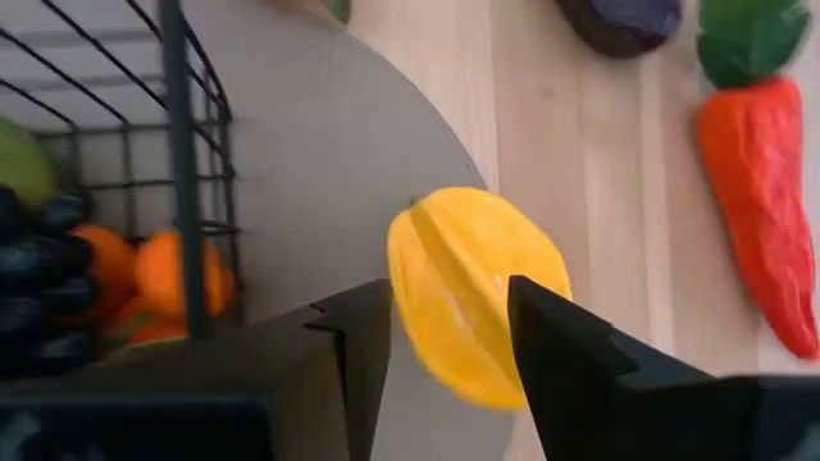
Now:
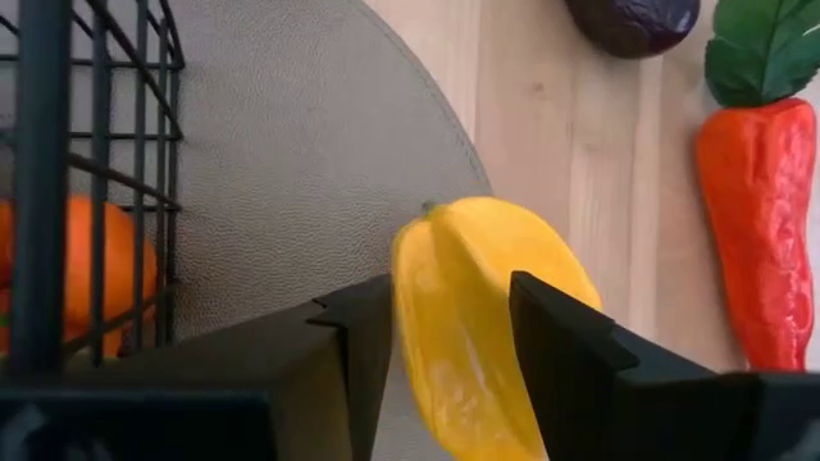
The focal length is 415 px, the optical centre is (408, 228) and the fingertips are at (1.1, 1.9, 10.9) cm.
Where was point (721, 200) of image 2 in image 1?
[722, 174]
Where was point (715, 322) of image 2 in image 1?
[727, 282]
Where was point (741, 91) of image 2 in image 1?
[731, 74]
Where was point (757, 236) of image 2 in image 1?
[756, 202]
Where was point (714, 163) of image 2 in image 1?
[713, 142]
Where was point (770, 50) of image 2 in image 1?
[751, 36]
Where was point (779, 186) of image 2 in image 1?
[771, 157]
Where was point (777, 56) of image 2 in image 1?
[757, 42]
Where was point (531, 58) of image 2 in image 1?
[539, 68]
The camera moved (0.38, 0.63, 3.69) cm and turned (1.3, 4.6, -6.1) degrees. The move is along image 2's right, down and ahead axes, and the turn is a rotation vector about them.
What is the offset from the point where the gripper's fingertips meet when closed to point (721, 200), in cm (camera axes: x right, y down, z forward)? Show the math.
In image 1: (722, 174)
Lens distortion: small
Without the rotation = (722, 174) rotated by (-1.3, -4.6, 6.1) degrees = (675, 216)
Parallax in x = 675 − 721 = -46 px
Pixels from centre = 675 − 408 = 267 px
Depth = (focal length × move right − pixels from centre × move ahead) ÷ parallax = (415 × 0.38 − 267 × 3.69) ÷ (-46) = (157.7 − 985.23) ÷ (-46) = -827.53 ÷ (-46) = 18.0 cm
Right of the camera ≈ 13.8 cm
Down from the camera ≈ -1.2 cm
From the fingertips = (right, down, depth) − fingertips = (13.8, -1.2, 18.0) − (1.1, 1.9, 10.9) = (12.7, -3.1, 7.1) cm
Would closing now pinch that exact spot? no
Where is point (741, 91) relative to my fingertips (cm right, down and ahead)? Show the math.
In image 1: (731, 74)
Lens distortion: small
Without the rotation = (731, 74) rotated by (-1.3, -4.6, 6.1) degrees = (691, 124)
Parallax in x = 691 − 741 = -50 px
Pixels from centre = 691 − 408 = 283 px
Depth = (focal length × move right − pixels from centre × move ahead) ÷ parallax = (415 × 0.38 − 283 × 3.69) ÷ (-50) = (157.7 − 1044.27) ÷ (-50) = -886.57 ÷ (-50) = 17.7 cm
Right of the camera ≈ 14.5 cm
Down from the camera ≈ -5.9 cm
From the fingertips = (right, down, depth) − fingertips = (14.5, -5.9, 17.7) − (1.1, 1.9, 10.9) = (13.4, -7.8, 6.8) cm
Would closing now pinch that exact spot? no
